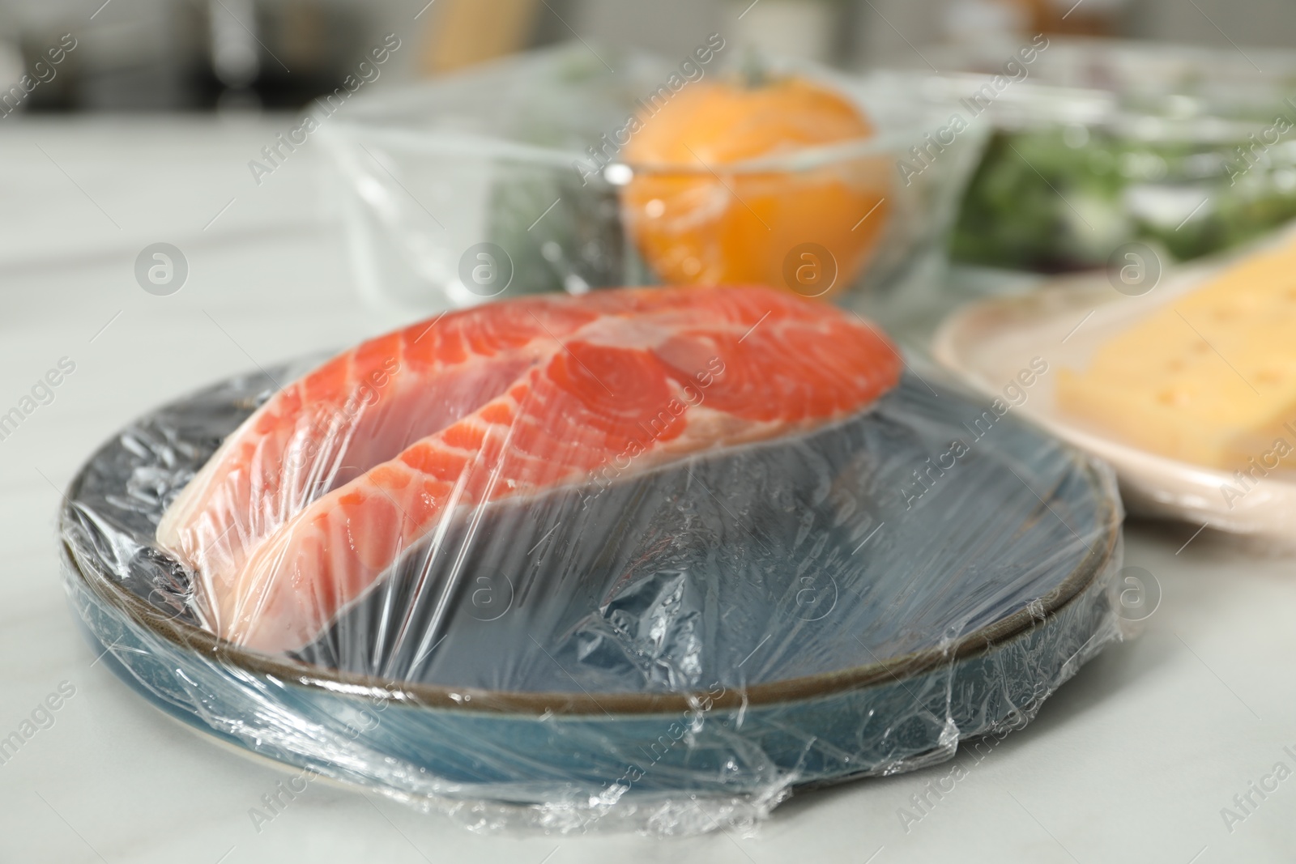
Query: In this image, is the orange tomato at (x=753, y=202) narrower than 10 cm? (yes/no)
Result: yes
